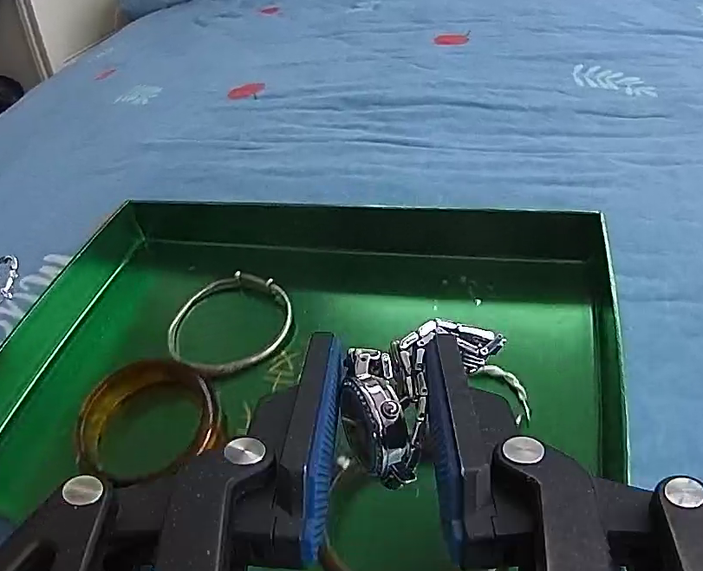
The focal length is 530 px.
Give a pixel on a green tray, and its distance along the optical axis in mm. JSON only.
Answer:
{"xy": [371, 216], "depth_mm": 292}

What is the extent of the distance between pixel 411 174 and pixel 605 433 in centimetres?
23.9

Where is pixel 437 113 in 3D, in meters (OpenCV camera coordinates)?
(0.075, -0.149, 0.445)

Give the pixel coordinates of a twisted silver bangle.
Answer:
[3, 292]

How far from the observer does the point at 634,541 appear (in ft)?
0.203

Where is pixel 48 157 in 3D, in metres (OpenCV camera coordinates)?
(-0.359, -0.137, 0.542)

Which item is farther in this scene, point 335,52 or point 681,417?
point 335,52

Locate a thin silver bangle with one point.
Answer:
[232, 324]

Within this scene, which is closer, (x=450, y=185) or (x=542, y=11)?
(x=450, y=185)

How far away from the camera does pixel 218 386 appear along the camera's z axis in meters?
0.254

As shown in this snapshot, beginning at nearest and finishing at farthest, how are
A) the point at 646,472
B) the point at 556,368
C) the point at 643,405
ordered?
the point at 646,472
the point at 643,405
the point at 556,368

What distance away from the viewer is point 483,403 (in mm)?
95

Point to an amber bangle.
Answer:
[150,424]

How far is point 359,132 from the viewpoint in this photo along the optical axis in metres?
0.439

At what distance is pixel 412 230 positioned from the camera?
28.9cm

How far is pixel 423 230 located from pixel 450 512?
224mm

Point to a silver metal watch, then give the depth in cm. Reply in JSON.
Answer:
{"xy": [381, 419], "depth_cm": 11.1}

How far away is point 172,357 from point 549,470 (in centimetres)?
23.1

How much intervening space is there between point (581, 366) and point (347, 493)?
11.6 cm

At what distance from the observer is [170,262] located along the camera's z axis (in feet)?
1.102

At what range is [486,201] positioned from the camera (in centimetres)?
33.5

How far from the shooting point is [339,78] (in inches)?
21.45
